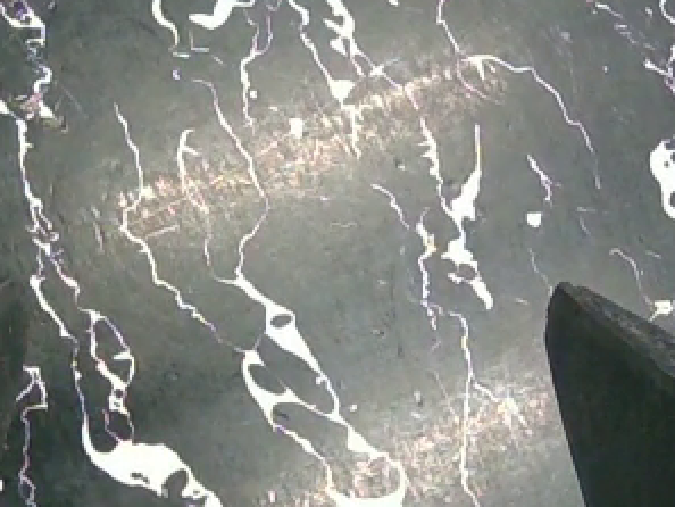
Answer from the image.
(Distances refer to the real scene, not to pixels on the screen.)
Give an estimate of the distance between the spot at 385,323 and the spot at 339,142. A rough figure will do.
Looks like 64 millimeters.
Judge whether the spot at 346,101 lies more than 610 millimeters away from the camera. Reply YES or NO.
NO.
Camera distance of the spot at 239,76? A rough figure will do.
It's about 301 millimeters away.
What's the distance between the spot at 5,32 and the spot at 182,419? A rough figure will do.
Estimated: 140 millimeters.
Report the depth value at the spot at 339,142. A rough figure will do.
307 millimeters, roughly.
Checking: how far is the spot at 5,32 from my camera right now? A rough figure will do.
Somewhere near 286 millimeters.
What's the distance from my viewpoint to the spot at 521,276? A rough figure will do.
I'd estimate 317 millimeters.
